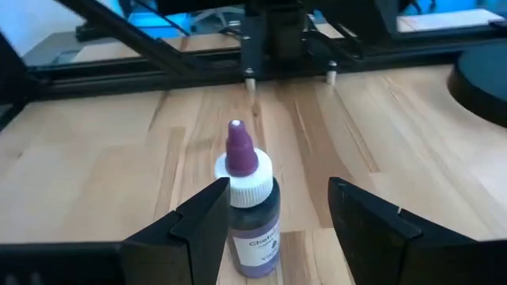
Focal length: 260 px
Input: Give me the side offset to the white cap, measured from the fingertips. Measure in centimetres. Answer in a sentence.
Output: The horizontal offset in the image from the tool tip to the white cap is 1.2 cm left.
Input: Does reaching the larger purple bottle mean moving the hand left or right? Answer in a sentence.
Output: The lateral correction needed for the larger purple bottle is to the left.
